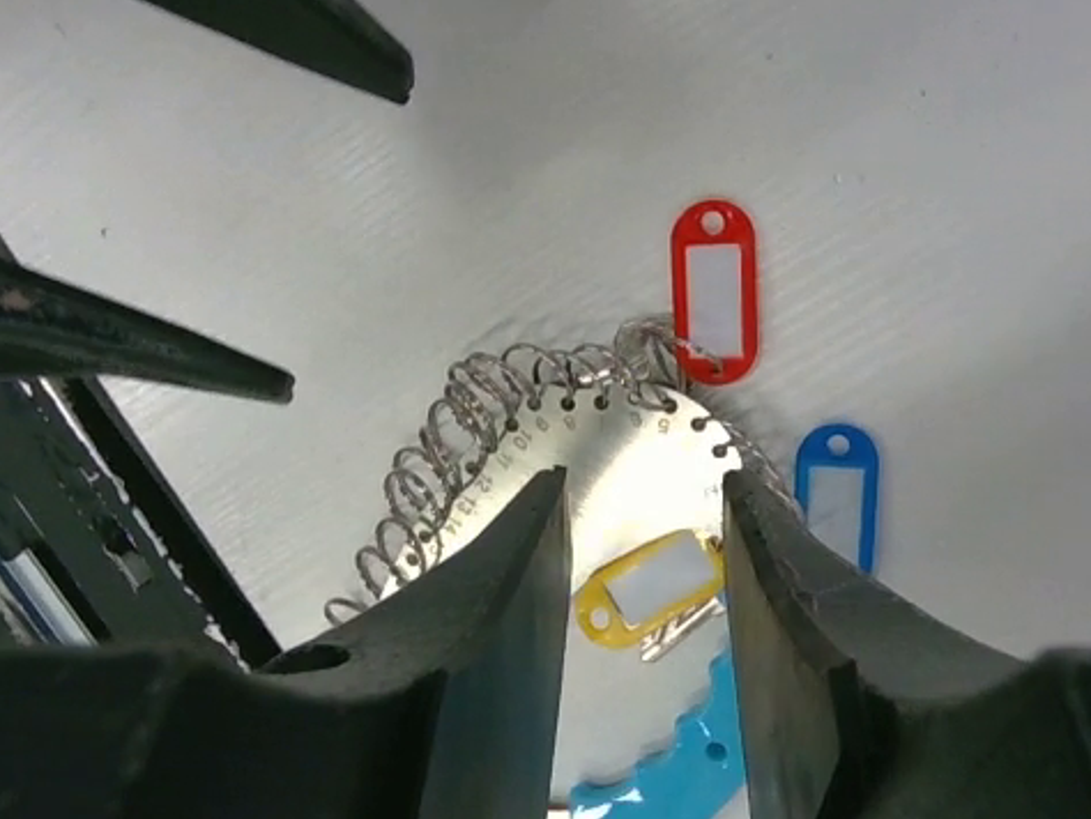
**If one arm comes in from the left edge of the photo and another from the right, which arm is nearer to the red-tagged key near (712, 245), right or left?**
right

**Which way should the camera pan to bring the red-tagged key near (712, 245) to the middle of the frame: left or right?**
right

